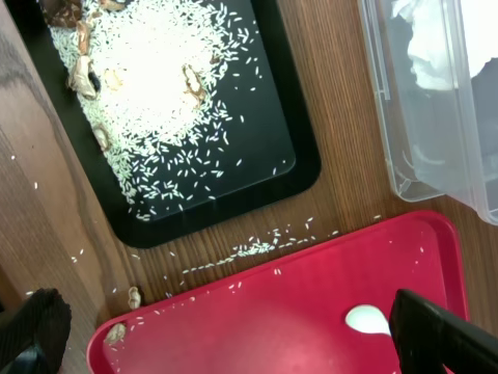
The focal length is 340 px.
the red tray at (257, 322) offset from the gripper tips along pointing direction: 196 mm
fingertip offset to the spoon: 156 mm to the right, 232 mm down and 206 mm forward
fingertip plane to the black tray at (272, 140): 235 mm
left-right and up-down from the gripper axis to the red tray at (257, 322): 31 mm to the right and 224 mm down
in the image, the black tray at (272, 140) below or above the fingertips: above
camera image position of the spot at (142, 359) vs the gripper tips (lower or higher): lower
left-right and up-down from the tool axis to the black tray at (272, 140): 40 mm to the right and 28 mm down
